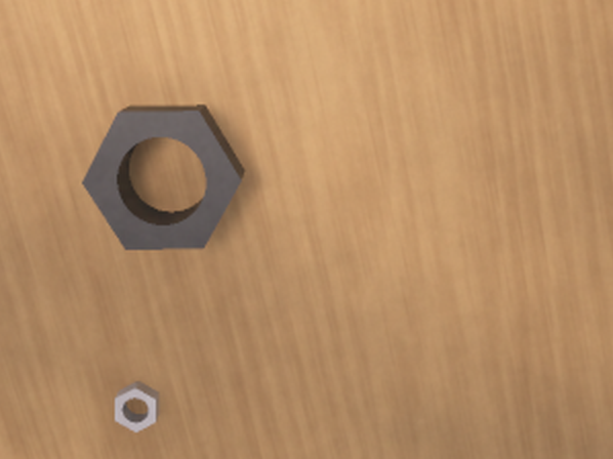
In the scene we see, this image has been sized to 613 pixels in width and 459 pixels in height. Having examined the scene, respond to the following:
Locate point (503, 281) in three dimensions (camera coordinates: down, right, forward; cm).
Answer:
(1.6, 6.0, 29.4)

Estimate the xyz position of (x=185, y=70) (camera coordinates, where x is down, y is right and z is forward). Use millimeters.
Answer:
(-46, -35, 279)

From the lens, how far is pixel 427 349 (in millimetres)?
298

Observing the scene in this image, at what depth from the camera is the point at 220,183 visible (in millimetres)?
265

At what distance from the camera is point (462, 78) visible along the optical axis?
0.922 ft

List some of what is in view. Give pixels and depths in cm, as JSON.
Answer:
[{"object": "nut", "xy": [136, 212], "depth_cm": 27.1}]

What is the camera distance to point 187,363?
29.8 centimetres

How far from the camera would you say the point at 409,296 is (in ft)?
0.965

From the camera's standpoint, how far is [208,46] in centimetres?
27.8

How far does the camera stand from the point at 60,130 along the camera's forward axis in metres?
0.282

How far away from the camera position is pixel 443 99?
282 mm
